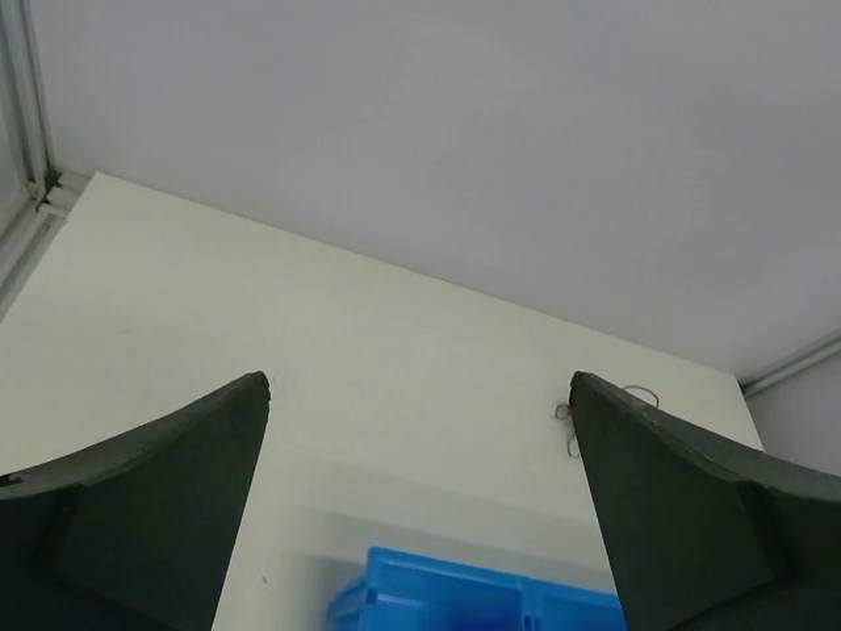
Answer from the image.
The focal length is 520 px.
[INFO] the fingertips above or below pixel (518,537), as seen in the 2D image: Above.
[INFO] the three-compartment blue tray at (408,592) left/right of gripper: Left.
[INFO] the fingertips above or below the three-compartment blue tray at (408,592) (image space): Above.
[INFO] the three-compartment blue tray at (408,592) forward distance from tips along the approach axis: 2.7 cm.
